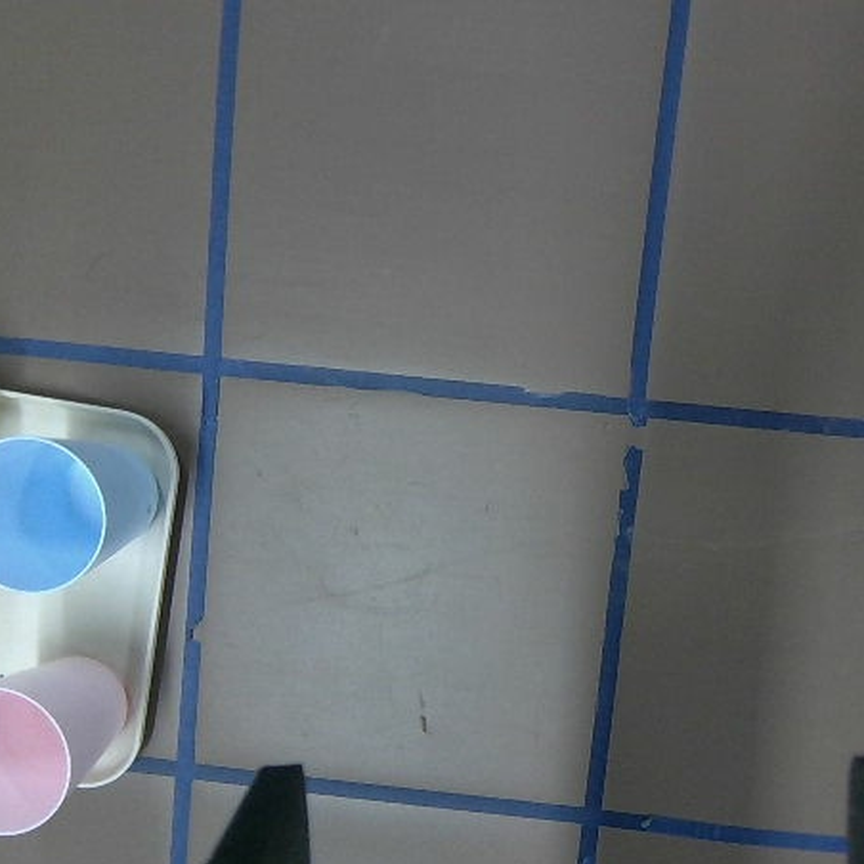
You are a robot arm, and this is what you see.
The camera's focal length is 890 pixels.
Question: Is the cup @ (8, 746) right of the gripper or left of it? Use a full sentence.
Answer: From the hand's current position, the cup @ (8, 746) is to the left.

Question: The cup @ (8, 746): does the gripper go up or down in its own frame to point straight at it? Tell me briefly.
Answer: It's down.

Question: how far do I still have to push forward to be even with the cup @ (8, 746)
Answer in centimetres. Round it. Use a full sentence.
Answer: The cup @ (8, 746) lies ahead of the gripper tips, along the gripper axis, by 30 centimetres.

